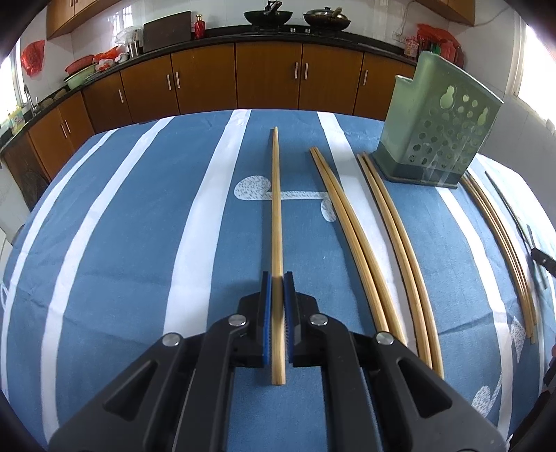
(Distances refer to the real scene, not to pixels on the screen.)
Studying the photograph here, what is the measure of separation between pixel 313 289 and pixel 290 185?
98 millimetres

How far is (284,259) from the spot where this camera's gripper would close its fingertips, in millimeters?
18

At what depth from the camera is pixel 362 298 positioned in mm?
125

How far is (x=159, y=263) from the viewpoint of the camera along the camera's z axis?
0.14 metres

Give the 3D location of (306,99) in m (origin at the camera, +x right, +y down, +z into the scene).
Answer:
(0.180, -0.795, 1.157)

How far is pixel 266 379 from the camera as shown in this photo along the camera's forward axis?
0.308 feet

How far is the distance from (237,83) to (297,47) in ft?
1.36

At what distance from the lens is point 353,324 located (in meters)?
0.11

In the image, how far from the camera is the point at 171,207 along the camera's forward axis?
0.17 meters

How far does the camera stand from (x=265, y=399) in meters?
0.09

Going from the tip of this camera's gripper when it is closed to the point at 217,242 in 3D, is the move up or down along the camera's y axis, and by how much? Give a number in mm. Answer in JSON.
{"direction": "up", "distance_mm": 24}

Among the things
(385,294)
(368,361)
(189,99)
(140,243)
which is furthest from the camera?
(189,99)

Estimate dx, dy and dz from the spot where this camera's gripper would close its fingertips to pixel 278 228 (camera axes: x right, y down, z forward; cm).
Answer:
(0.1, -3.4, 2.1)

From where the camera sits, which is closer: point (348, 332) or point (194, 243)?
point (348, 332)

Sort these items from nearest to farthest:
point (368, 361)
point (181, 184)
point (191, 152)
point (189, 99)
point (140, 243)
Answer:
point (368, 361) < point (140, 243) < point (181, 184) < point (191, 152) < point (189, 99)

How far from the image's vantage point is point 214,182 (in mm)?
189

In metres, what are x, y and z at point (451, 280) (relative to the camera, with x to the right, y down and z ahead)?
(0.146, 0.044, 0.130)

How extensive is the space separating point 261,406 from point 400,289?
11.7 centimetres

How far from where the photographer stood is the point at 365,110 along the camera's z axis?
1.21 metres

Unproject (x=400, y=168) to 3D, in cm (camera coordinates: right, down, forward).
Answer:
(13.0, -6.2, 19.2)

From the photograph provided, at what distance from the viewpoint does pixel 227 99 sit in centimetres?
111.6

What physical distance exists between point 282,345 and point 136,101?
1.55 metres

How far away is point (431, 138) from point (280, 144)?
0.17m

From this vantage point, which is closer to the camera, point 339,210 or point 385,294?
point 385,294

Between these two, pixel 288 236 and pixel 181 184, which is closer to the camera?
pixel 288 236

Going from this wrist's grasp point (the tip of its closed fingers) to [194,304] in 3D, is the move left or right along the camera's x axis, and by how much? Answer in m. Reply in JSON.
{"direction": "left", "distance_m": 0.051}

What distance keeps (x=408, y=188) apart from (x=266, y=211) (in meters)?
0.16
